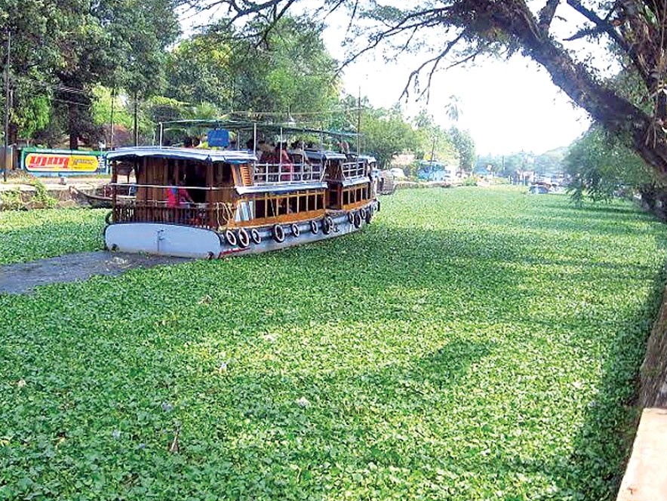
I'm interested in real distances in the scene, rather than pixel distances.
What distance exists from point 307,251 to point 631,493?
39.6 ft

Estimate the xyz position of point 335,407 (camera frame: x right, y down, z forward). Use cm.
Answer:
(1, 123, 574)

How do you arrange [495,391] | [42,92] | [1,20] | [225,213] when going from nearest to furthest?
1. [495,391]
2. [225,213]
3. [1,20]
4. [42,92]

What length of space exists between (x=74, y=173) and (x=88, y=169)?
0.80 meters

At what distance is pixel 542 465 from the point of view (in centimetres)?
481

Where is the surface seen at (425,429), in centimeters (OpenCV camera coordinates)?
(66, 130, 533)

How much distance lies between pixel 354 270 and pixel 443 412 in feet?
24.1

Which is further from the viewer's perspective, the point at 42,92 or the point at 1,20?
the point at 42,92

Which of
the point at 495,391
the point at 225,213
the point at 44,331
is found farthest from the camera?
the point at 225,213

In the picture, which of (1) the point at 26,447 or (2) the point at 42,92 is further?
(2) the point at 42,92

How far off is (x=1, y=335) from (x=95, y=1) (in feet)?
102

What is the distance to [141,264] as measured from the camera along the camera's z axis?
13413mm

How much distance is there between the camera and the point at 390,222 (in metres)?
23.3

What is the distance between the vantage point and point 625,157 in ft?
89.8

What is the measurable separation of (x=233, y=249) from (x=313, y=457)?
9.71 m

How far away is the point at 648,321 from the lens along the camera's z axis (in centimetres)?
956

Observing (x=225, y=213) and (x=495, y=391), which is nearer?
(x=495, y=391)

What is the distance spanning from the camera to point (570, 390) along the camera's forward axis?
6395mm

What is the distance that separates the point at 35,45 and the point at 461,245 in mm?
19831

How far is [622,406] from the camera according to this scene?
19.9 ft

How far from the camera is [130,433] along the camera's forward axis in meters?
5.03

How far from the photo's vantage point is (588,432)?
5432 millimetres

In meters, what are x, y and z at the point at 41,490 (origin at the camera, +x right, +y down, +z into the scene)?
(-1.65, 1.36, 4.10)
